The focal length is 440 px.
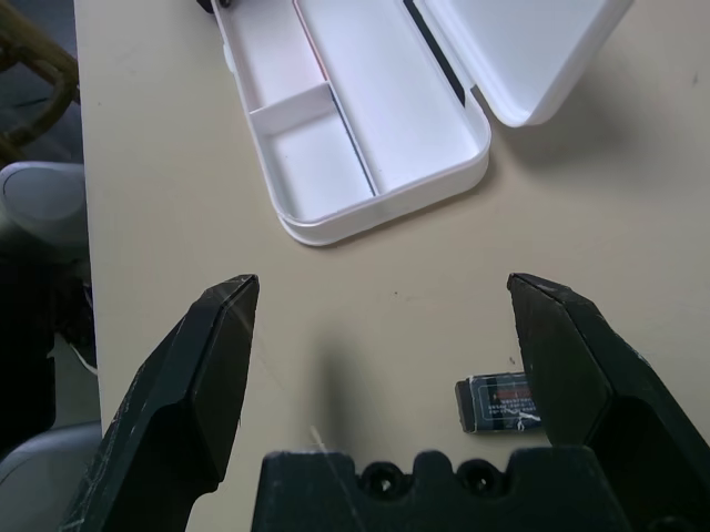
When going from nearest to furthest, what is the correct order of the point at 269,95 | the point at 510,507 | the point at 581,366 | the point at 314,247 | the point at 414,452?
the point at 510,507
the point at 581,366
the point at 414,452
the point at 314,247
the point at 269,95

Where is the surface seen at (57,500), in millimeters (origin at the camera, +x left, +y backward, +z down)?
(182, -271, 147)

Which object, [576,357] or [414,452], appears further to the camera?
[414,452]

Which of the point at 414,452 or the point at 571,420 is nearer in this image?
the point at 571,420

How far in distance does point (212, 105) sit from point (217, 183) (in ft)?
0.151

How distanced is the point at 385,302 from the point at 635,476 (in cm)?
9.1

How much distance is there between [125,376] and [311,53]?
162mm

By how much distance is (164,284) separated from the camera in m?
0.174

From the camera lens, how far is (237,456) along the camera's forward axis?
0.468 feet

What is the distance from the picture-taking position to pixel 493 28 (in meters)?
0.157

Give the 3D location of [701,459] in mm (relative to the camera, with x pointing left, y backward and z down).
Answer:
(-53, -64, 29)

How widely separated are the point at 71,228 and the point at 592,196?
38.1cm

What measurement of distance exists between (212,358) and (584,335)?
0.074 meters

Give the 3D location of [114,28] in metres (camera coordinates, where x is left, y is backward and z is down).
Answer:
(0.133, -0.247, -0.135)

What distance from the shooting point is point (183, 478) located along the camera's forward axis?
81mm

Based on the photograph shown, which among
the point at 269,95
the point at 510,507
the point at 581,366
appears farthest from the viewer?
the point at 269,95

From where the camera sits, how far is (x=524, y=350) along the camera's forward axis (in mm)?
110

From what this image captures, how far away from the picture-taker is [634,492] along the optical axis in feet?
0.243

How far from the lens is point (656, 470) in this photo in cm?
7.0

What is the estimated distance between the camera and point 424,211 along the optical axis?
166 mm

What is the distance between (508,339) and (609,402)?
67 mm

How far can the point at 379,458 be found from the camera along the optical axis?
135mm

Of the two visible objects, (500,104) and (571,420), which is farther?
(500,104)
